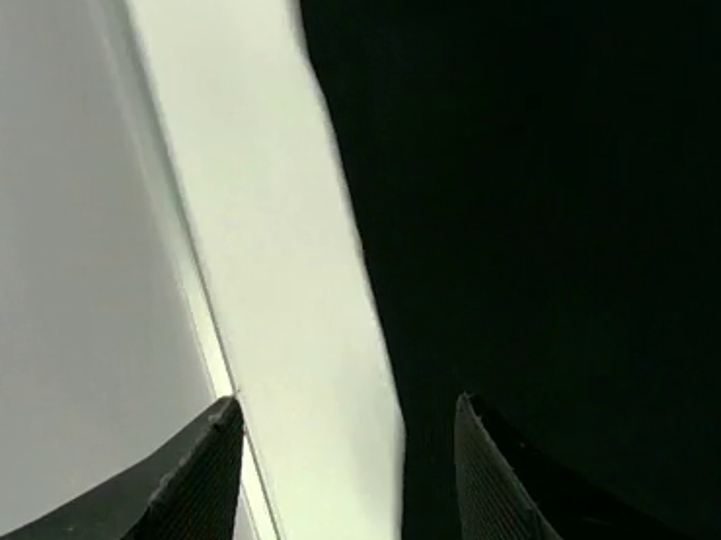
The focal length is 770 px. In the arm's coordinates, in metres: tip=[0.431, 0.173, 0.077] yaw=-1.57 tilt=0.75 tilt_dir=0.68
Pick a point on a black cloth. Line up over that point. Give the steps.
Black cloth: at (644, 86)
Going straight down, the gripper lands at: (470, 317)
Gap right in the picture ≈ 0.038 m
Gap up in the picture ≈ 0.059 m
Picture right, in the arm's axes = (cos(yaw), sin(yaw)) = (cos(-1.57), sin(-1.57)) = (0.001, -1.000)
Picture up, in the arm's axes = (-sin(yaw), cos(yaw)) = (1.000, 0.001)
Move = gap right * picture right + gap up * picture up = 0.038 * (0.001, -1.000) + 0.059 * (1.000, 0.001) = (0.059, -0.038) m
New position = tip + move = (0.431, 0.173) + (0.059, -0.038) = (0.490, 0.135) m
Distance to move = sqrt(0.059^2 + (-0.038)^2) = 0.070 m
Lined up before the move (within 0.02 m)? 0.070 >= 0.02, so no
